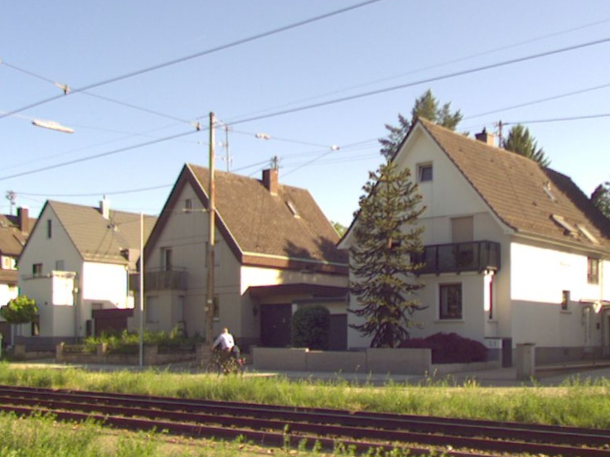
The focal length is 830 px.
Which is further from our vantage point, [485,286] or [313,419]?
[485,286]

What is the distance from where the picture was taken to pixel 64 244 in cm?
5304

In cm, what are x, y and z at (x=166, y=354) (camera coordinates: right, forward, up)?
(-672, 3956, -595)

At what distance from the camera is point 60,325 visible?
50.4 meters

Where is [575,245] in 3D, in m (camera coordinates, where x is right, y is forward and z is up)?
(12.21, 37.73, -0.79)

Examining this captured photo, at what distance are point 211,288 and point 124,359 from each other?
21.5ft

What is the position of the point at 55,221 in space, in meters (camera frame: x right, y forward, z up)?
(-16.39, 54.31, 0.42)

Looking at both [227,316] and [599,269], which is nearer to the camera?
[599,269]

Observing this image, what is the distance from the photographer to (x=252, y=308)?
140ft

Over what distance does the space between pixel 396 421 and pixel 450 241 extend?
2058 cm

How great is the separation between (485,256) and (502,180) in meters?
7.64

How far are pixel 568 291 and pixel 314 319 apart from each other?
11.5 m

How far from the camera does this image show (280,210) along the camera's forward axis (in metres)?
49.7

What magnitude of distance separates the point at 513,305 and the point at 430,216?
17.0 ft

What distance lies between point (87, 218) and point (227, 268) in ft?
58.9

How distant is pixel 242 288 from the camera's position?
42.3 m

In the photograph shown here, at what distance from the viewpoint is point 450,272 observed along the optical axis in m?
34.6

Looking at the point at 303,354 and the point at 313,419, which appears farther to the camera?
the point at 303,354

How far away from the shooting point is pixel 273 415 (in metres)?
16.6

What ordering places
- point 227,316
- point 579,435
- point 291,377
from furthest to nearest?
point 227,316 > point 291,377 > point 579,435

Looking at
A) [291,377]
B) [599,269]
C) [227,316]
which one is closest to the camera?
[291,377]

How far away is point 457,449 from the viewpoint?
12588 mm

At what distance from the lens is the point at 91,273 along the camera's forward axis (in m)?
51.9
